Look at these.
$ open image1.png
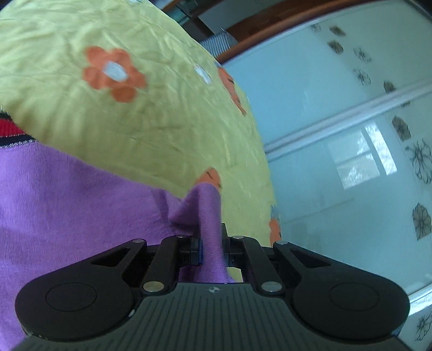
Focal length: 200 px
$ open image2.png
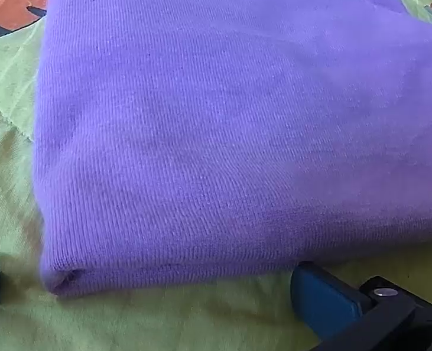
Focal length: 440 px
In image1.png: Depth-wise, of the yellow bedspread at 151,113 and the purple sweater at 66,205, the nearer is the purple sweater.
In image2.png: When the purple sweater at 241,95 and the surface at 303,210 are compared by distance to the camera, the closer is the surface at 303,210.
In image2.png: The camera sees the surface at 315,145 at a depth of 0.18 m.
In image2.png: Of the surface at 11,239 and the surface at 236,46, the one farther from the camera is the surface at 236,46.
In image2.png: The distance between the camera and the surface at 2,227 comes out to 0.15 m.
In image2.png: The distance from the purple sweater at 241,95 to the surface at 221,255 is 0.07 m.
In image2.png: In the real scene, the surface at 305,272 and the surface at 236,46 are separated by 0.11 m, point to point.
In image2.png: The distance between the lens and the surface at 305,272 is 0.13 m.
